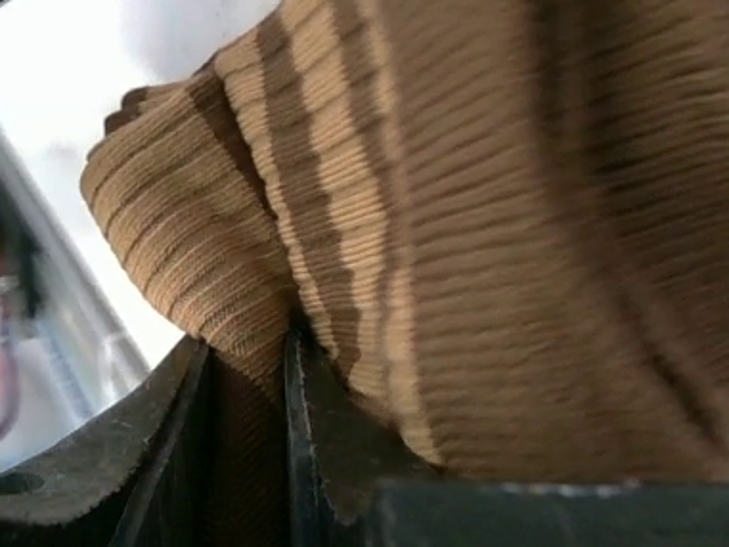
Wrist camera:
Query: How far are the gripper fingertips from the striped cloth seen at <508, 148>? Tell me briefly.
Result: Straight-line range from the fingertips to the striped cloth seen at <508, 148>: 82 millimetres.
